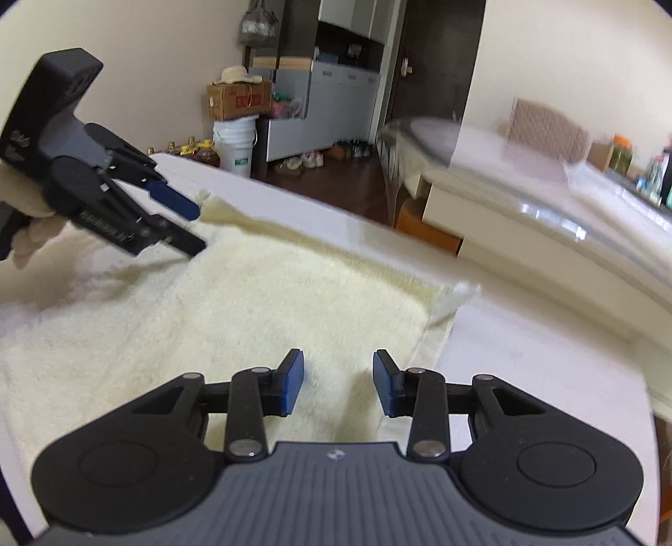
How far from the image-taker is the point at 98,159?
0.559 ft

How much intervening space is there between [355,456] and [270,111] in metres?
2.256

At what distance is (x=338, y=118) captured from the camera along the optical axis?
98.39 inches

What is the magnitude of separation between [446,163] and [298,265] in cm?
15.9

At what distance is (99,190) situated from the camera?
14.9 cm

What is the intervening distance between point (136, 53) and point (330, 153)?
181.5 centimetres

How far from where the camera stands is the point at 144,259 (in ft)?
0.740

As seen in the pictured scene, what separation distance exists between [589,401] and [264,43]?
2.474 metres

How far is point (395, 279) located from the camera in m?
0.246

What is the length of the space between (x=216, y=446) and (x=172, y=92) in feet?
6.730

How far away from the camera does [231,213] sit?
0.286m

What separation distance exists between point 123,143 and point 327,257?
0.700 feet

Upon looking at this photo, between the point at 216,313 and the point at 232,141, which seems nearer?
the point at 216,313

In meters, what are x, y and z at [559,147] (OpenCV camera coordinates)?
(1.041, -0.630, 1.085)

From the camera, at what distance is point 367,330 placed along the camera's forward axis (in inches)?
7.92

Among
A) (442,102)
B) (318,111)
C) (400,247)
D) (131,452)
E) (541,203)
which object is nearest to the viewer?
(131,452)

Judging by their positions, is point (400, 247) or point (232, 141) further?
point (232, 141)

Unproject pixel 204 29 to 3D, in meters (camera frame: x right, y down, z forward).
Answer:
(-0.830, -1.595, 1.359)

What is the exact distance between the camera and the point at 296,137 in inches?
86.04

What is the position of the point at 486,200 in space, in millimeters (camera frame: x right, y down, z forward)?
(130, -71, 244)

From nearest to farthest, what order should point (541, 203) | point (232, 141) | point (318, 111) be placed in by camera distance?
point (541, 203), point (232, 141), point (318, 111)

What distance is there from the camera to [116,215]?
15.7cm

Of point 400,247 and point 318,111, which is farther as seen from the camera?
point 318,111
